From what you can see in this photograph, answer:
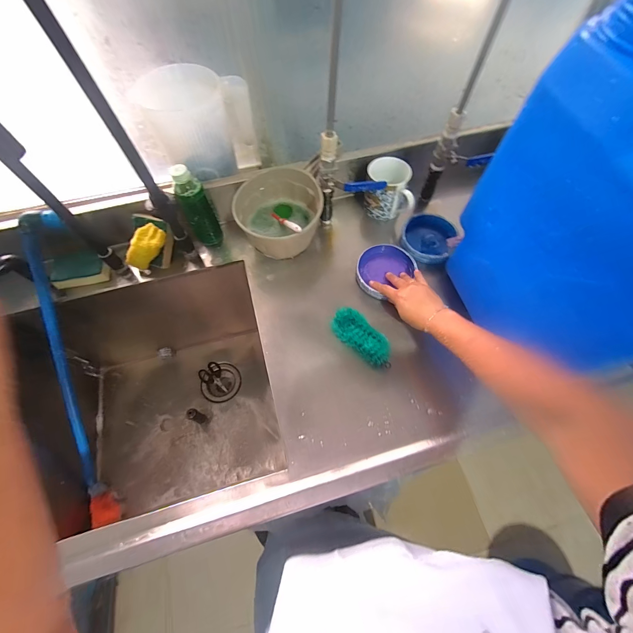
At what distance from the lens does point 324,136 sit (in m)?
0.52

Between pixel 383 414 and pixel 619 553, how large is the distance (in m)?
0.32

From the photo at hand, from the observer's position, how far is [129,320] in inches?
40.79

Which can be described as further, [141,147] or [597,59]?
[141,147]

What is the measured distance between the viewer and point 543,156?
1.162 ft

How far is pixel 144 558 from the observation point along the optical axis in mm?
426

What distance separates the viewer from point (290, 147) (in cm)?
70.1

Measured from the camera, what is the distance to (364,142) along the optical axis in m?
0.73

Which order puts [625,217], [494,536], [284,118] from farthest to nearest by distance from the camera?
[494,536], [284,118], [625,217]

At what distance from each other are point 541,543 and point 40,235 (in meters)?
1.75

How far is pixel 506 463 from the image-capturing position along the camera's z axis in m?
1.23

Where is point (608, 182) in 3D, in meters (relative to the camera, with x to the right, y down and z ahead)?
(0.287, -0.132, 0.298)

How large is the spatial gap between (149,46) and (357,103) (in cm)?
40.9

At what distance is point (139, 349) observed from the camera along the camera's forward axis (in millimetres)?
1078

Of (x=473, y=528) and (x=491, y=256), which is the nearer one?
(x=491, y=256)

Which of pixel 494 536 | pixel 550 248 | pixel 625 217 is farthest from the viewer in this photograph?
pixel 494 536

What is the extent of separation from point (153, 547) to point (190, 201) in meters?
0.57

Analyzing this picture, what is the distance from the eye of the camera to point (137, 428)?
33.52 inches

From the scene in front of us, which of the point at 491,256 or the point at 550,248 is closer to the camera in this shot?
the point at 550,248

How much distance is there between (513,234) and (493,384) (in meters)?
0.21

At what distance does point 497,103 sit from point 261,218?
64.4cm

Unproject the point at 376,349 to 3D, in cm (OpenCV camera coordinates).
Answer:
(10.7, 5.8, 54.3)

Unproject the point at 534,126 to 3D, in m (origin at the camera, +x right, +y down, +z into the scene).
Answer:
(0.256, -0.224, 0.357)
